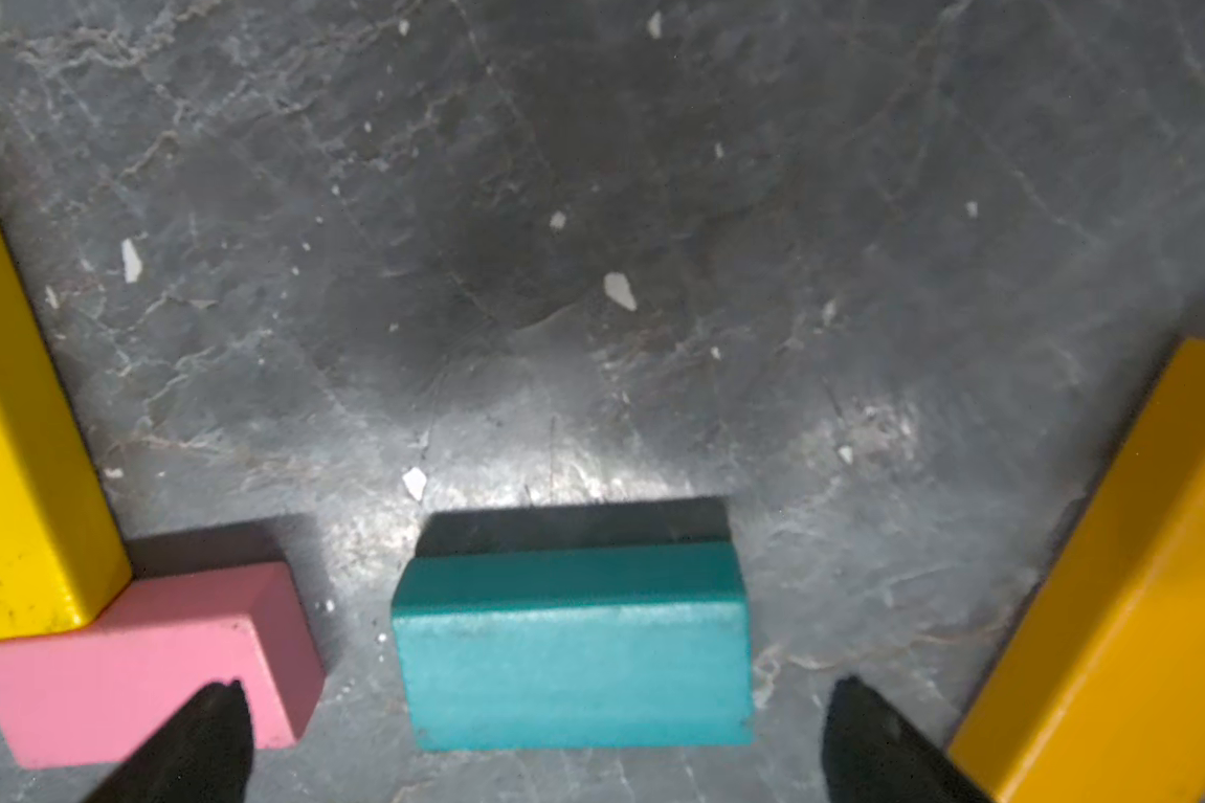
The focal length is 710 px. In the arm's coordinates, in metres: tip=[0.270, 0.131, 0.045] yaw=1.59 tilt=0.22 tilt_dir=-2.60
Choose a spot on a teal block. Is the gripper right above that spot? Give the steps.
Teal block: pixel (579, 646)
Spot straight below the gripper: (573, 596)
Offset right in the image ≈ 0.002 m
Offset up in the image ≈ -0.008 m
Image right, in the arm's axes = (cos(yaw), sin(yaw)) = (cos(1.59), sin(1.59)) = (-0.019, 1.000)
Image up, in the arm's axes = (-sin(yaw), cos(yaw)) = (-1.000, -0.019)
Move = offset right · image right + offset up · image up = 0.002 · (-0.019, 1.000) + (-0.008) · (-1.000, -0.019) = (0.008, 0.002) m
Goal = tip + move = (0.270, 0.131) + (0.008, 0.002) = (0.278, 0.133) m
Distance to move = √(0.008² + 0.002²) = 0.008 m
Lined up (within 0.02 m)? 0.008 < 0.02, so yes
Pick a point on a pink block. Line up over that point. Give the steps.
Pink block: pixel (84, 690)
Spot straight below the gripper: (573, 596)
Offset right in the image ≈ -0.092 m
Offset up in the image ≈ -0.026 m
Image right, in the arm's axes = (cos(yaw), sin(yaw)) = (cos(1.59), sin(1.59)) = (-0.019, 1.000)
Image up, in the arm's axes = (-sin(yaw), cos(yaw)) = (-1.000, -0.019)
Move = offset right · image right + offset up · image up = -0.092 · (-0.019, 1.000) + (-0.026) · (-1.000, -0.019) = (0.028, -0.092) m
Goal = tip + move = (0.270, 0.131) + (0.028, -0.092) = (0.298, 0.039) m
Distance to move = √(0.028² + (-0.092)²) = 0.096 m
Lined up already (within 0.02 m)? 0.096 ≥ 0.02, so no
